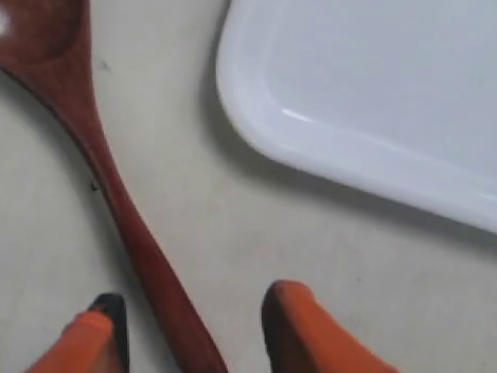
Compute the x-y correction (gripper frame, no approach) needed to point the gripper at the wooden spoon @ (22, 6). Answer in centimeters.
5.2 centimeters left / 7.0 centimeters up
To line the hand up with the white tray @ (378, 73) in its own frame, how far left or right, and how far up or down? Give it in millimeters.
64 millimeters right / 47 millimeters up
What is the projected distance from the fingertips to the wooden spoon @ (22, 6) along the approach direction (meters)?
0.065 meters
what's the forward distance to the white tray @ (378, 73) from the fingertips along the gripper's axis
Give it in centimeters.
8.6 centimeters
